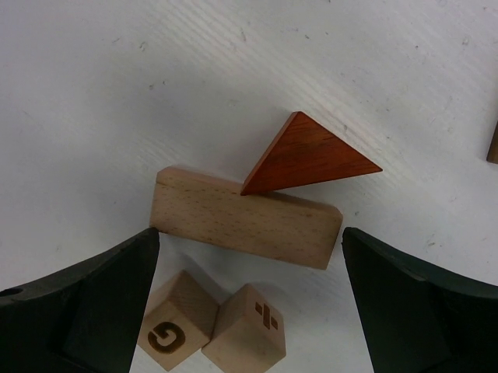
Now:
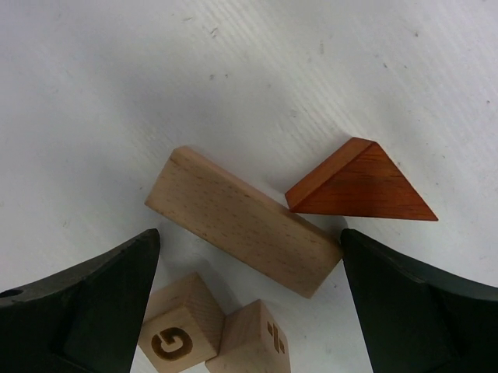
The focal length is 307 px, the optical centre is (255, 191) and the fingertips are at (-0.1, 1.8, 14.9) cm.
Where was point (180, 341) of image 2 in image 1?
[173, 334]
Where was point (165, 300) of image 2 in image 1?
[158, 296]
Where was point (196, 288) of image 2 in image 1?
[183, 283]
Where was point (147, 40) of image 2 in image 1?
[87, 67]
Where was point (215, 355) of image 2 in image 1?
[209, 341]
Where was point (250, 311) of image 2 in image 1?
[239, 296]
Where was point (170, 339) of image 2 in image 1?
[163, 334]
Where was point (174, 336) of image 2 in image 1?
[167, 329]
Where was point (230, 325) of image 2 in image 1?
[223, 312]
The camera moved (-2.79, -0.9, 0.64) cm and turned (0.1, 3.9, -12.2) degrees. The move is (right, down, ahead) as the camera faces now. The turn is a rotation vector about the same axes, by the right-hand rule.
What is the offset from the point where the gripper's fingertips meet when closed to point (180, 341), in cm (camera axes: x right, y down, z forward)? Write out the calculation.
In image 1: (173, 334)
Lens distortion: small
Corrected for the turn = (173, 334) rotated by (-0.1, -3.9, 12.2) degrees = (121, 315)
Disparity in x = 121 - 180 = -59 px
Pixels from centre = 121 - 255 = -134 px
Depth = (focal length * move right - pixels from centre * move ahead) / disparity = (307 * (-2.79) - (-134) * 0.64) / (-59) = (-856.53 - (-85.76)) / (-59) = -770.77 / (-59) = 13.1 cm
Right of the camera = (x - centre x) * depth / focal length = (180 - 255) * 13.1 / 307 = -3.2 cm
Down from the camera = (y - centre y) * depth / focal length = (341 - 191) * 13.1 / 307 = 6.4 cm
Offset = (right, down, depth) - fingertips = (-3.2, 6.4, 13.1) - (-0.1, 1.8, 14.9) = (-3.1, 4.6, -1.8) cm
Between the fingers? maybe
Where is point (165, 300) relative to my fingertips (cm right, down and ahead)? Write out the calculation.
In image 1: (158, 296)
Lens distortion: small
Corrected for the turn = (158, 296) rotated by (-0.1, -3.9, 12.2) degrees = (114, 274)
Disparity in x = 114 - 165 = -51 px
Pixels from centre = 114 - 255 = -141 px
Depth = (focal length * move right - pixels from centre * move ahead) / disparity = (307 * (-2.79) - (-141) * 0.64) / (-51) = (-856.53 - (-90.24)) / (-51) = -766.29 / (-51) = 15.0 cm
Right of the camera = (x - centre x) * depth / focal length = (165 - 255) * 15.0 / 307 = -4.4 cm
Down from the camera = (y - centre y) * depth / focal length = (300 - 191) * 15.0 / 307 = 5.3 cm
Offset = (right, down, depth) - fingertips = (-4.4, 5.3, 15.0) - (-0.1, 1.8, 14.9) = (-4.3, 3.5, 0.1) cm
Between the fingers? no
